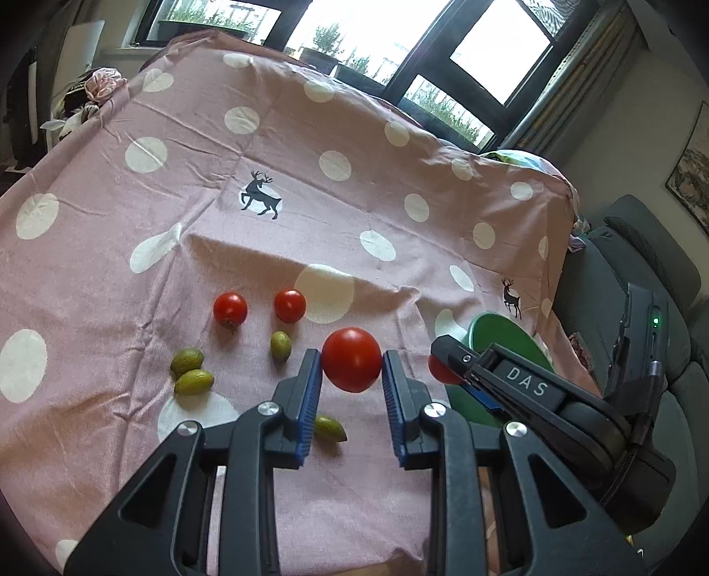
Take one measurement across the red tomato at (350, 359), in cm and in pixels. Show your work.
True size: about 2.7 cm
Opposite edges: (329, 381), (373, 337)
Apparent size = sqrt((373 - 329)^2 + (381 - 337)^2) = 62 px
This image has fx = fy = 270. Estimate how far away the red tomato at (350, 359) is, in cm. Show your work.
Depth = focal length * true size / apparent size = 270 * 2.7 / 62 = 11.8 cm
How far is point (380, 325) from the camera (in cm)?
29.7
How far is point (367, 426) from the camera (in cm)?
21.5
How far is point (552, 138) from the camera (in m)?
0.904
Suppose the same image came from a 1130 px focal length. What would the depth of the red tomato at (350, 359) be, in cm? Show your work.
Depth = focal length * true size / apparent size = 1130 * 2.7 / 62 = 49.2 cm
